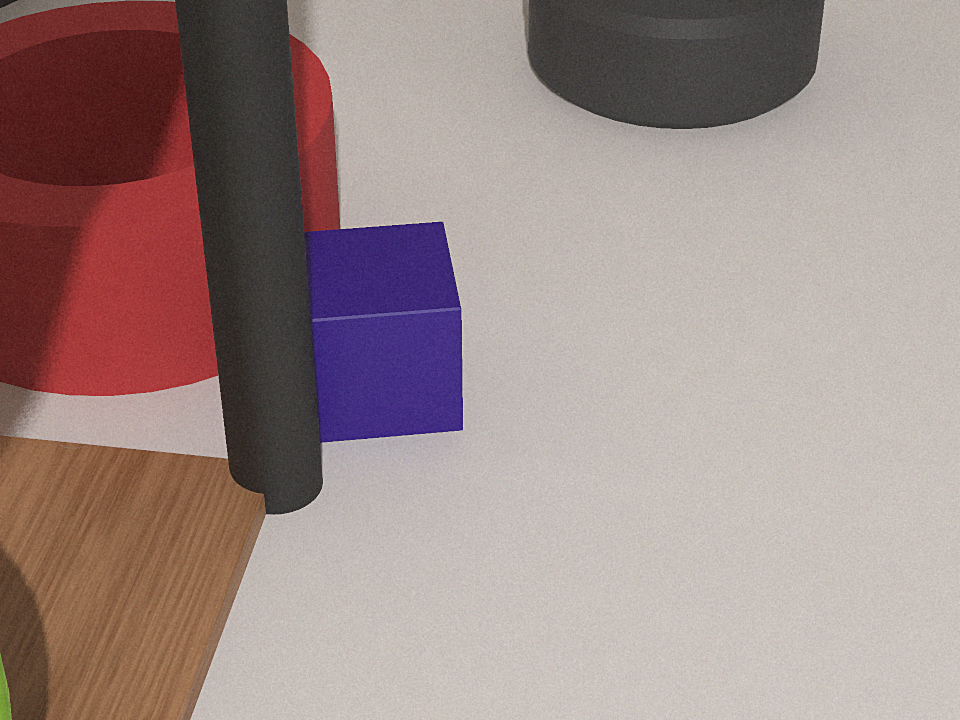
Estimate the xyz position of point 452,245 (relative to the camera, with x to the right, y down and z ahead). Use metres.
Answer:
(-0.007, -0.030, 0.486)

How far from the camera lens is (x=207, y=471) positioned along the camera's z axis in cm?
40.6

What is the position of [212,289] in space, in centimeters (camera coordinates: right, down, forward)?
(-5.4, -1.4, 37.2)

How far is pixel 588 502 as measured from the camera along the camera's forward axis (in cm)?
40.6

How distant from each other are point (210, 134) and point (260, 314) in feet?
0.14

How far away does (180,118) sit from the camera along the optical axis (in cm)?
49.5

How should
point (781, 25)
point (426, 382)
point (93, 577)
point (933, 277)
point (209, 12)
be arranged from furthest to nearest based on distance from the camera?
point (781, 25) > point (933, 277) > point (426, 382) > point (93, 577) > point (209, 12)

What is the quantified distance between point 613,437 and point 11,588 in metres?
0.14

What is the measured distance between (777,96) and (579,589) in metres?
0.20

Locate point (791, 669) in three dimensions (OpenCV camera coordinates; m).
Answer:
(0.062, 0.062, 0.367)

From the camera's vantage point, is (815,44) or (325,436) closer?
(325,436)

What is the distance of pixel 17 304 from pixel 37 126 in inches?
3.19

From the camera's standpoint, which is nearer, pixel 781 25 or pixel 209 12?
pixel 209 12

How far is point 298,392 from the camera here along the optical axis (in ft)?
1.27

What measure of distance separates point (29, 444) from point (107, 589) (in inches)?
2.05

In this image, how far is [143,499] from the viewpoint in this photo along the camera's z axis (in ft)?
1.31

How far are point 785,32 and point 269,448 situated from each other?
0.704 feet

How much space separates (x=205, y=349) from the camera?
43.6 cm

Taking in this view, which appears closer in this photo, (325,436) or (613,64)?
(325,436)

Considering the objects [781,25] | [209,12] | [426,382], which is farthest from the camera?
[781,25]

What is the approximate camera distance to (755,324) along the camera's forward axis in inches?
18.03

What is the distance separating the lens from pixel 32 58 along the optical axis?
47.5cm

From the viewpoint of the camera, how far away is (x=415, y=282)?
0.41m
